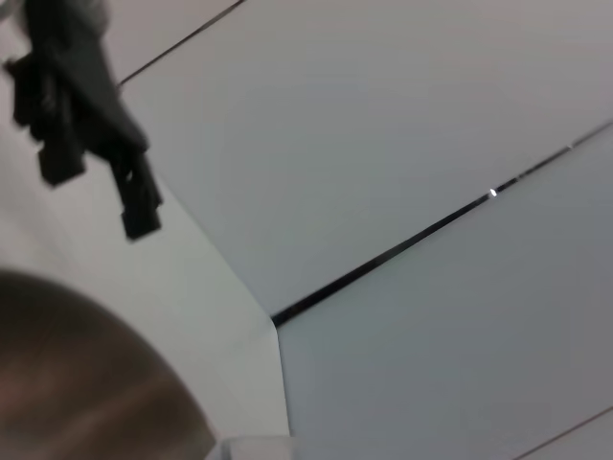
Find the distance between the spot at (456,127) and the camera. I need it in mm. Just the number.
805
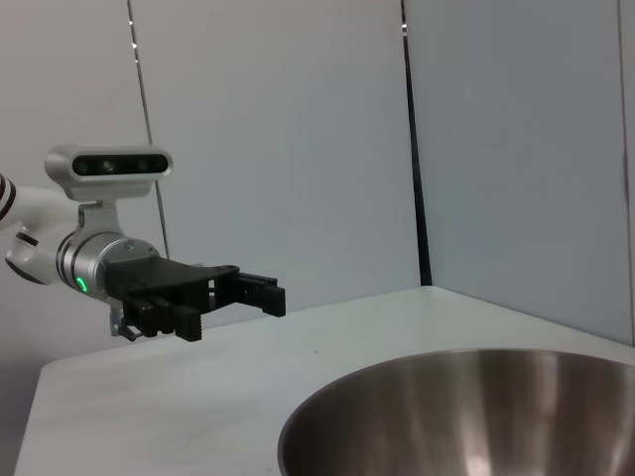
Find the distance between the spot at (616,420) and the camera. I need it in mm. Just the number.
348
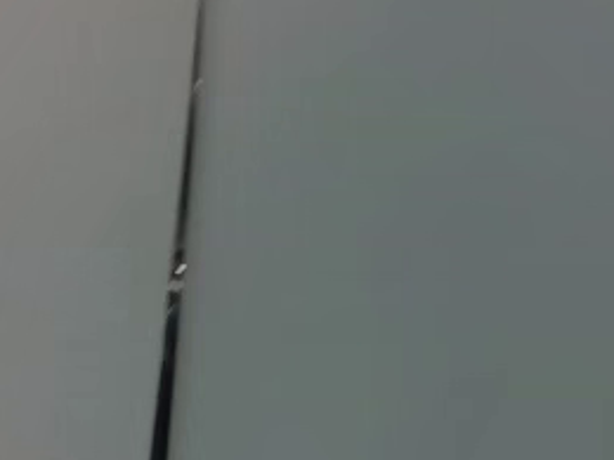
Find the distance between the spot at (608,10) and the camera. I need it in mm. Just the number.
619
